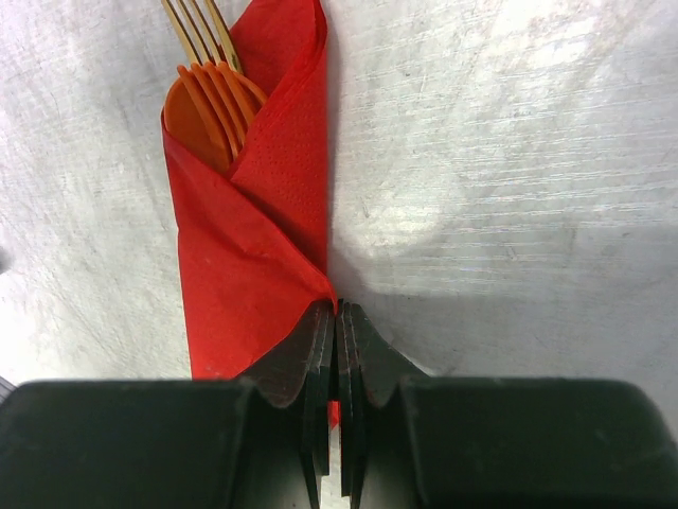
### What depth does the camera see pixel (328, 352) at? No need to be exact.
101 millimeters

### Would you say pixel (228, 27) sits under 60 millimeters away from the camera?
No

### How far apart are pixel (215, 141) and pixel (328, 352) in real space, point to point? No need to be exact.
82 millimeters

### Pixel (215, 141) or pixel (583, 139), which one's closer?
Pixel (583, 139)

### What's the distance to pixel (265, 188) from the camera position? No need to be exact.
136 millimeters

### What's the 3D distance pixel (396, 122) to pixel (228, 27)? No need to be exact.
71 millimeters

